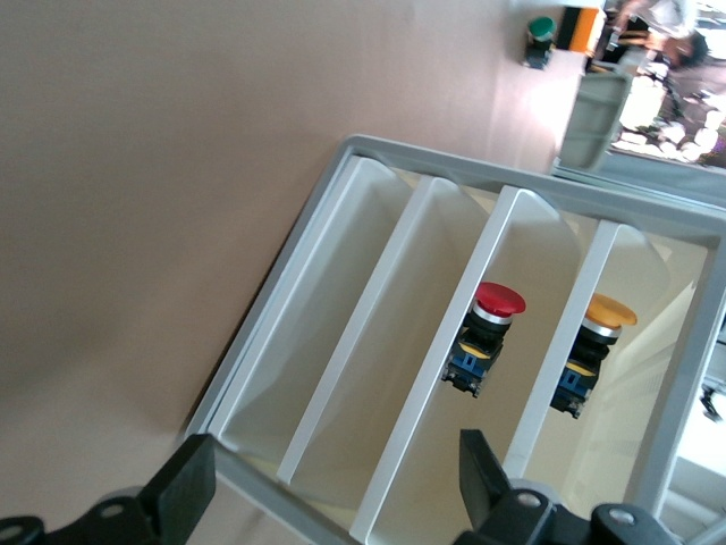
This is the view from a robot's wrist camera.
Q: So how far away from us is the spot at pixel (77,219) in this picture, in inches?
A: around 8.4 in
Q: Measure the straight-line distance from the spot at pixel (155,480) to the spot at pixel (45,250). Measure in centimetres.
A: around 14.4 cm
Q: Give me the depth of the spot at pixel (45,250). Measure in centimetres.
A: around 20.5 cm
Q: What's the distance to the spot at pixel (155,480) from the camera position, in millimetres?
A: around 119 mm
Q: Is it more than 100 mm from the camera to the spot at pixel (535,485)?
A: yes
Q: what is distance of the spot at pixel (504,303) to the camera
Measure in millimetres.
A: around 302 mm
